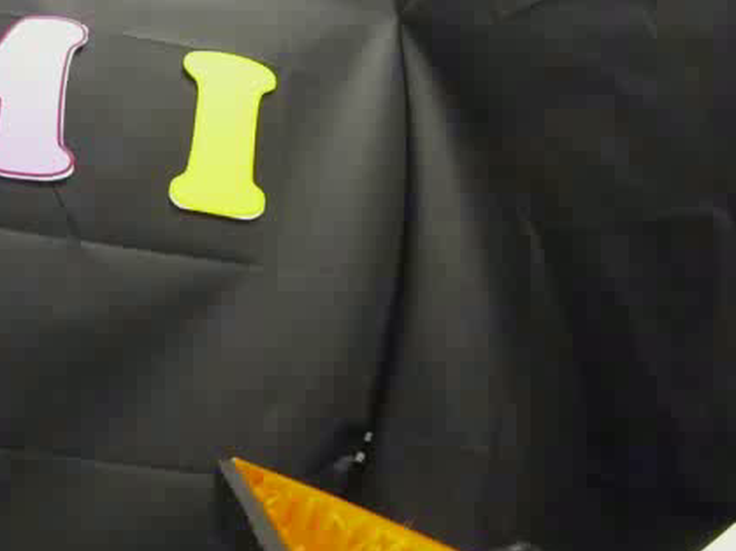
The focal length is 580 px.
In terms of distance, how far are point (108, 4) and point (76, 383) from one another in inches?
26.79

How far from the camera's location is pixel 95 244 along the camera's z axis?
716mm

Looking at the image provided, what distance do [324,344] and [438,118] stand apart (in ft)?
1.536

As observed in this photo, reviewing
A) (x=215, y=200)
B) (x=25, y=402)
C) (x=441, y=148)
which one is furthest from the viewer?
(x=441, y=148)

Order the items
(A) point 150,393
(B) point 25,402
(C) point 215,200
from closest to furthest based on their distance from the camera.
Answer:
(B) point 25,402 < (A) point 150,393 < (C) point 215,200

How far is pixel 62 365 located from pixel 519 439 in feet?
2.077

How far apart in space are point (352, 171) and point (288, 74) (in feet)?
0.690

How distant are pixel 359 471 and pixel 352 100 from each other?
27.26 inches

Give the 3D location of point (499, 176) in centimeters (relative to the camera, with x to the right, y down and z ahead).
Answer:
(21.1, -15.9, 86.0)

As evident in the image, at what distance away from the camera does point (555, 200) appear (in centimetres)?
77.2

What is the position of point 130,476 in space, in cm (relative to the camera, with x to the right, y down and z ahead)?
(-30.1, 33.0, 71.5)

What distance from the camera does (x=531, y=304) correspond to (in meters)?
0.785

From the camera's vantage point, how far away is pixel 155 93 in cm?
78.2

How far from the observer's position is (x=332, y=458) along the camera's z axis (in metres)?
0.883

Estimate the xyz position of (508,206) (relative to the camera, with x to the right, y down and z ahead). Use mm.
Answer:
(217, -107, 842)

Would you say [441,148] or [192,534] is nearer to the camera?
[192,534]

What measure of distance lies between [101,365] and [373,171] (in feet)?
1.814

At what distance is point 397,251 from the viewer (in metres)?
0.962

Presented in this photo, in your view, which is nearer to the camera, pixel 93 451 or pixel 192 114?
pixel 93 451

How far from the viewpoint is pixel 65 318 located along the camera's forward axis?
68.7cm

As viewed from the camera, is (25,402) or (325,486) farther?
(325,486)

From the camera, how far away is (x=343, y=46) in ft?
3.193

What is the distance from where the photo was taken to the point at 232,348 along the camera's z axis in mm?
807
